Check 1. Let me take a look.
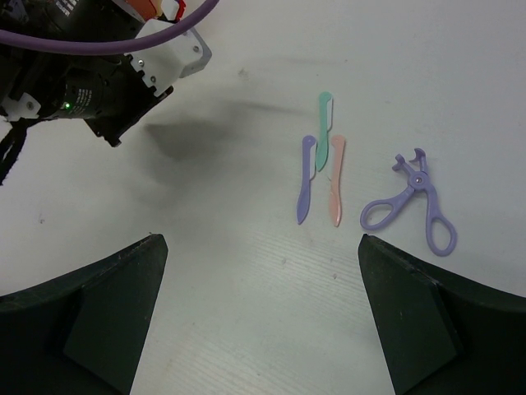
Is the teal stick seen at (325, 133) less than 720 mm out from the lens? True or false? True.
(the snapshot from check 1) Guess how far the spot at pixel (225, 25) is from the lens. Approx. 505 mm.
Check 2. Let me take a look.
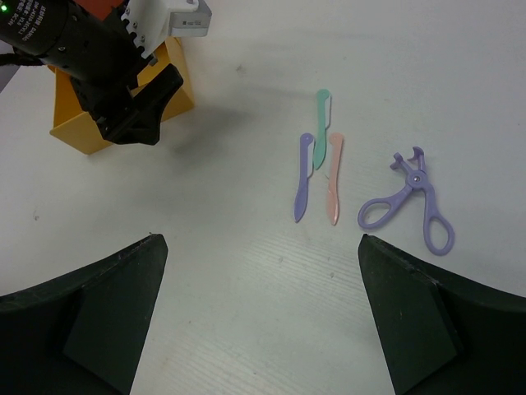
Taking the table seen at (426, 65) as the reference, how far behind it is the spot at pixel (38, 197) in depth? Approx. 104 mm.
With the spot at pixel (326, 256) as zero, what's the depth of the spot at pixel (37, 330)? Approx. -249 mm.
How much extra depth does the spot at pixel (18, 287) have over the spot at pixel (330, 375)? Approx. 138 mm.
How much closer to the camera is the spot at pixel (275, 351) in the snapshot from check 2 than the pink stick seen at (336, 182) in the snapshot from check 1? 47 mm.
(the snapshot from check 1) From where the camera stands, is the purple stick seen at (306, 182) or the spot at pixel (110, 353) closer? The spot at pixel (110, 353).
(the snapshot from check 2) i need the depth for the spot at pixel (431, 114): Approx. 340 mm.
